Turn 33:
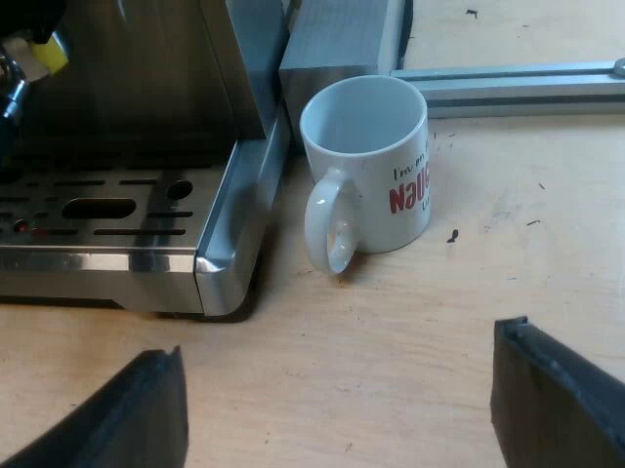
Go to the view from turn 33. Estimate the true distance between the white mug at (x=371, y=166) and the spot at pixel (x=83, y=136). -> 25 centimetres.
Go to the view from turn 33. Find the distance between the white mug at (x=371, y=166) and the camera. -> 36 centimetres.
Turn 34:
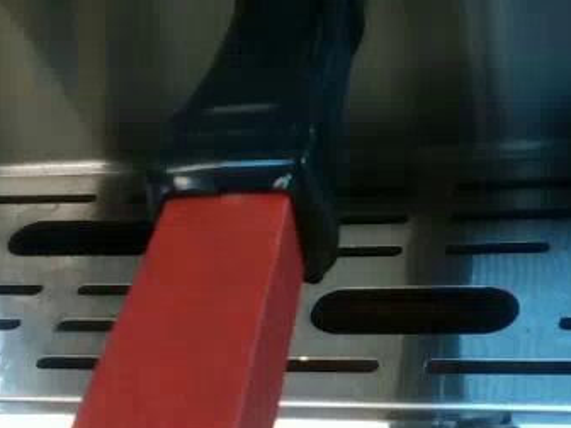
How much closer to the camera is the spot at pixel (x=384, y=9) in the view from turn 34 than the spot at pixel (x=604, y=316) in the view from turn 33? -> 5 centimetres.
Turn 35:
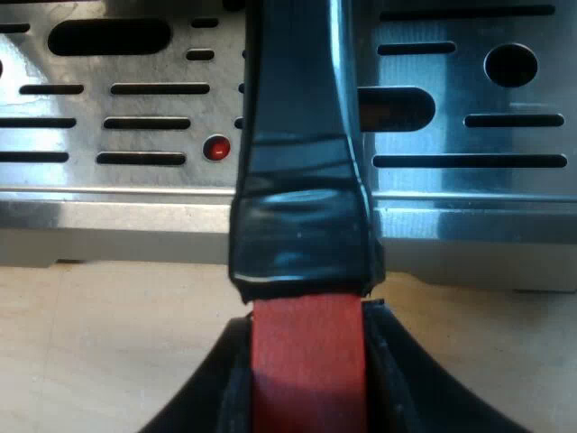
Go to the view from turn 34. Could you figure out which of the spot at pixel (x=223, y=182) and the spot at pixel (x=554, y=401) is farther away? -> The spot at pixel (x=554, y=401).
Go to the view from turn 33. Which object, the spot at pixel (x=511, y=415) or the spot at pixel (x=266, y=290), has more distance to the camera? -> The spot at pixel (x=266, y=290).
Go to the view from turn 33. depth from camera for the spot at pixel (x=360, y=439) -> 34 centimetres.
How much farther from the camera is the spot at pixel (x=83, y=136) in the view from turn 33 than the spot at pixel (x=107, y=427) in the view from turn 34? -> 36 centimetres.
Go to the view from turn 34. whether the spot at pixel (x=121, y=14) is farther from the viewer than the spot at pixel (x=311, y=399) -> Yep.
